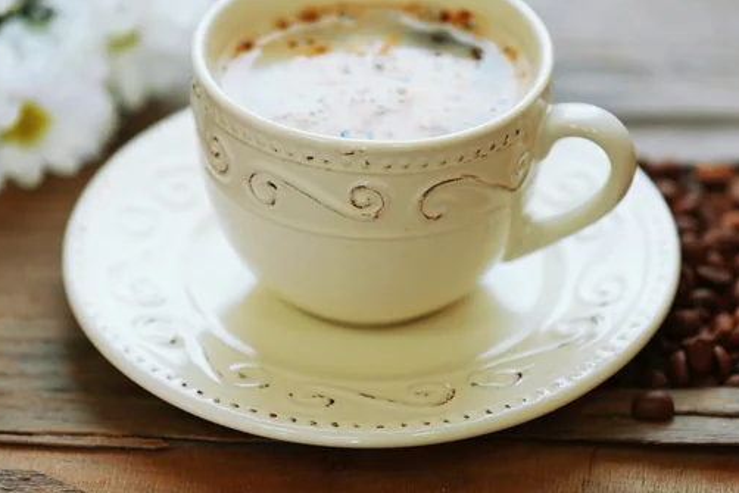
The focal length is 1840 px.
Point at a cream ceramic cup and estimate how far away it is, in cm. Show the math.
Position in the image: (386, 189)
Endpoints: (196, 122), (620, 197)
Apparent span = √((620 - 196)² + (197 - 122)²) = 431 px
Physical span ≈ 10.5 cm
Depth = focal length × physical span / apparent span = 1840 × 10.5 / 431 = 44.8 cm
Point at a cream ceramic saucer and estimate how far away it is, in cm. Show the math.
Position in the image: (355, 371)
Endpoints: (68, 296), (655, 327)
Apparent span = √((655 - 68)² + (327 - 296)²) = 588 px
Physical span ≈ 15.0 cm
Depth = focal length × physical span / apparent span = 1840 × 15.0 / 588 = 46.9 cm
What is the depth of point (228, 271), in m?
0.492
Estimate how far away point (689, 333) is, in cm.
48.5
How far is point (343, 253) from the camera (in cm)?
44.4
